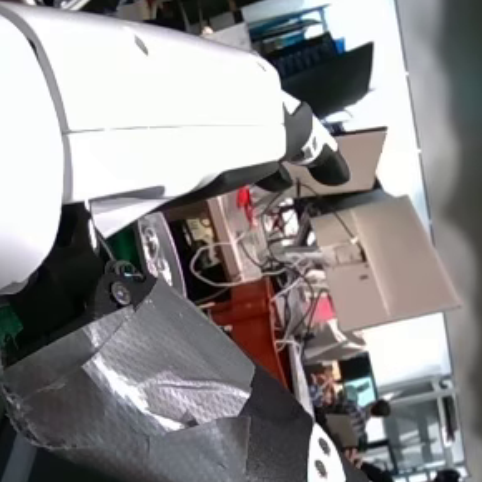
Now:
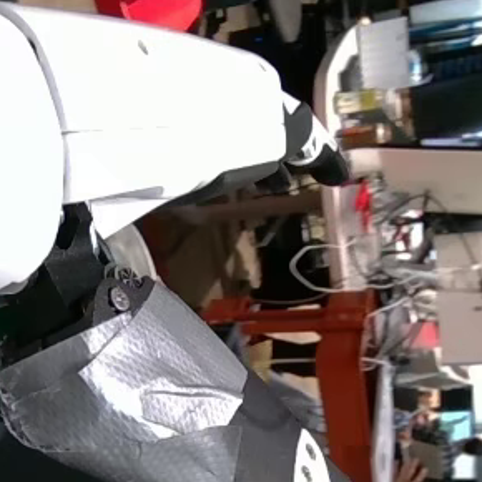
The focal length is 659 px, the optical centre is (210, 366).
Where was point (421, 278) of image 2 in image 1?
[308, 259]
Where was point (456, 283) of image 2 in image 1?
[339, 258]
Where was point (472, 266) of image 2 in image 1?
[351, 240]
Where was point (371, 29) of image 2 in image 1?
[216, 37]
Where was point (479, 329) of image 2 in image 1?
[369, 296]
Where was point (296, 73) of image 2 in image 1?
hidden
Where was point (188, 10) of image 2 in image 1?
hidden
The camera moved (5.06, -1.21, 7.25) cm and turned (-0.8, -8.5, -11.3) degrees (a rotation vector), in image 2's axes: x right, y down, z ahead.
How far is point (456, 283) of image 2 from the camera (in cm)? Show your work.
In image 1: (339, 258)
Lens distortion: small
With the camera's turn undone = (339, 258) rotated by (0.8, 8.5, 11.3) degrees = (465, 282)
Disparity in x = 465 - 456 = 9 px, too small to triangulate
Depth ~ 171.7 cm
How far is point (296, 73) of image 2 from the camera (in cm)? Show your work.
In image 1: hidden, so can't triangulate
Depth ~ 283.6 cm
